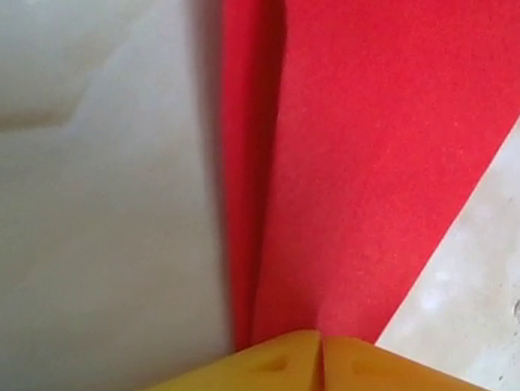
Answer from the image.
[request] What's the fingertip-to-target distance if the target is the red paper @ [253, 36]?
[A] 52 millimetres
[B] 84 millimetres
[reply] [A] 52 millimetres
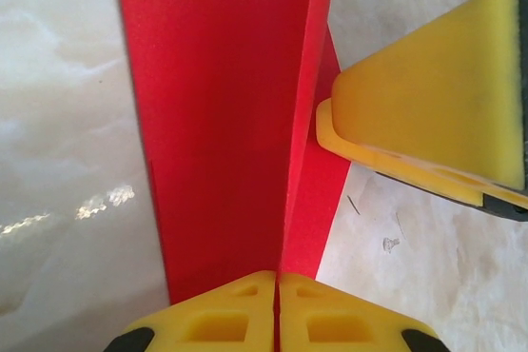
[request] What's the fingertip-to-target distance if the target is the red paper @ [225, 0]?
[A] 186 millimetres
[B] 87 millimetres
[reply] [B] 87 millimetres
